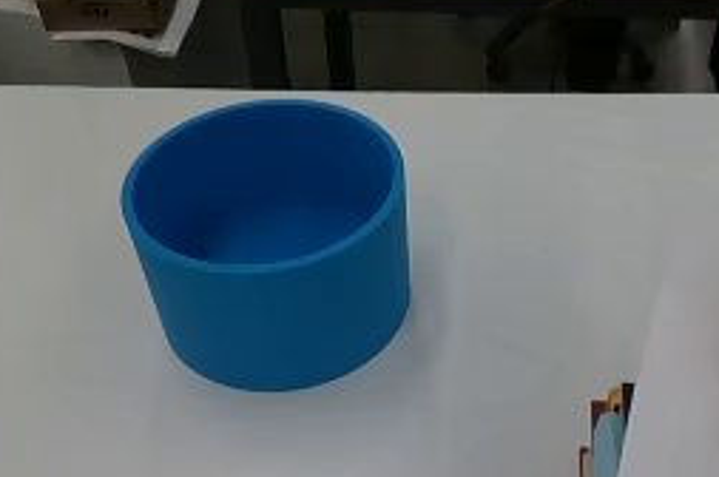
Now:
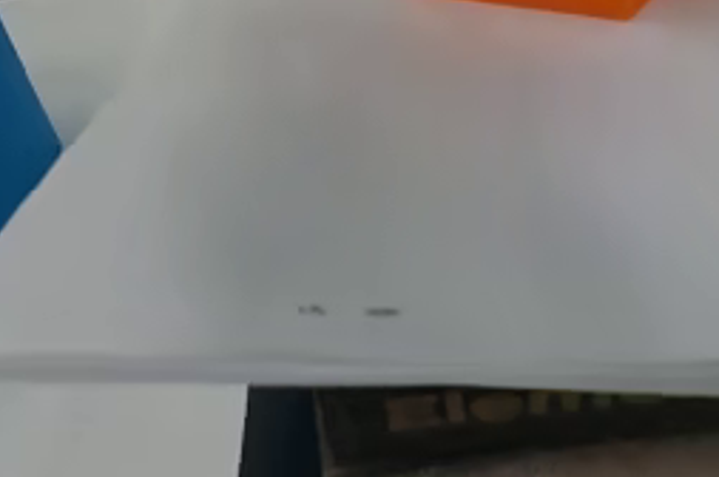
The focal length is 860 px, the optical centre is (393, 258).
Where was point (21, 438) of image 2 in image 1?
out of view
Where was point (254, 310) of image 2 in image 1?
out of view
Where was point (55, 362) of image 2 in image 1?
out of view
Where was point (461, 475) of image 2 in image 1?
out of view
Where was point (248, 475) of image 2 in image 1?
out of view
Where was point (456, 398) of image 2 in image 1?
out of view
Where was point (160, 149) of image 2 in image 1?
out of view
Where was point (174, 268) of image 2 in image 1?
out of view
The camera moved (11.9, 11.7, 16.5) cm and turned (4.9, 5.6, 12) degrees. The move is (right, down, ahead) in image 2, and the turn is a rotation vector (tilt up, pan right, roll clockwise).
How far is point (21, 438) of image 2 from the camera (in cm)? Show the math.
Match in image 1: out of view, so can't triangulate
Depth by eye ≈ 27.8 cm
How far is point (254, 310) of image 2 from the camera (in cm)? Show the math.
Match in image 1: out of view, so can't triangulate
Depth by eye ≈ 10.6 cm
